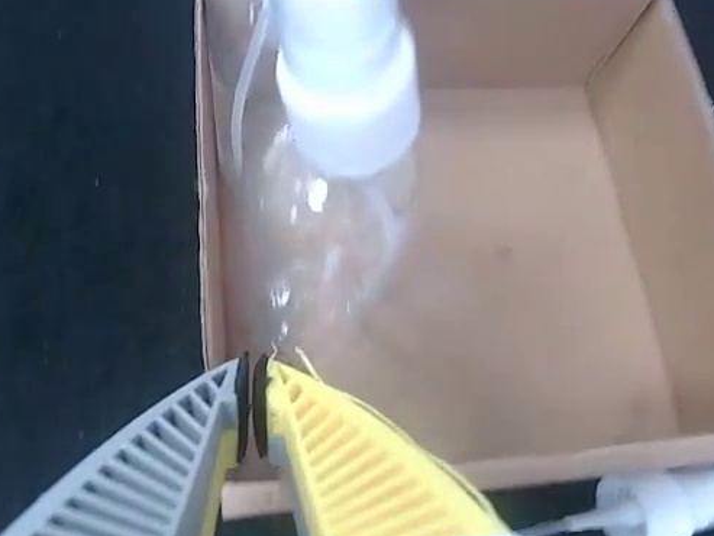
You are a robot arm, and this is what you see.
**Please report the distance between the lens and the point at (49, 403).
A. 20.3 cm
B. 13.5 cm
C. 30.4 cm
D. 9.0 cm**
A

